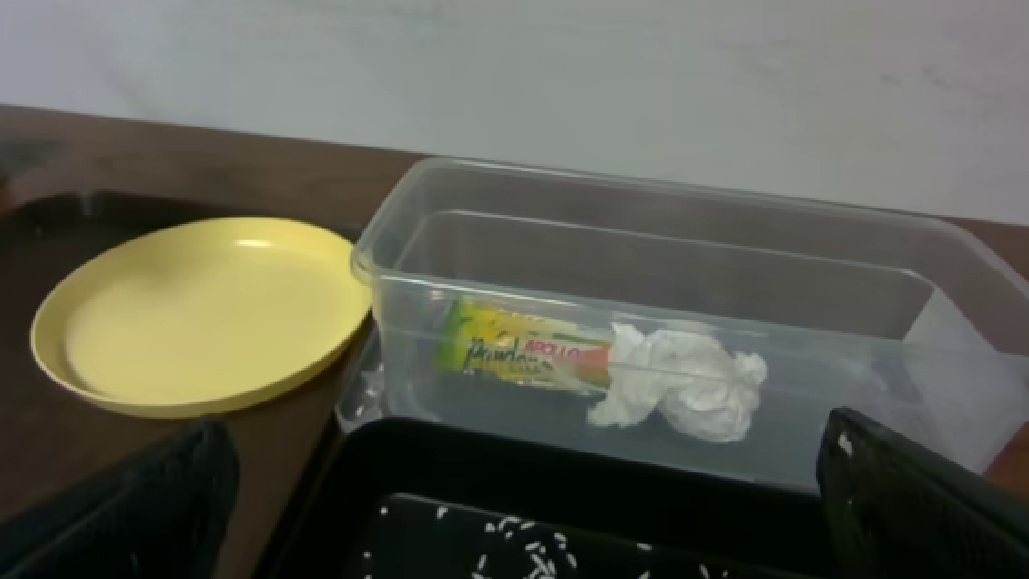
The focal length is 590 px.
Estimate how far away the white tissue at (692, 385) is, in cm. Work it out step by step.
Actual size ≈ 6.6 cm
Edges: (610, 374), (758, 395)
Size in the image = √((758 − 610)² + (395 − 374)²) = 149 px
Distance = focal length × actual size / size in the image = 590 × 6.6 / 149 = 26.1 cm
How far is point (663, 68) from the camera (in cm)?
55.9
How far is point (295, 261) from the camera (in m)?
0.414
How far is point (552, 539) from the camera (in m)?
0.260
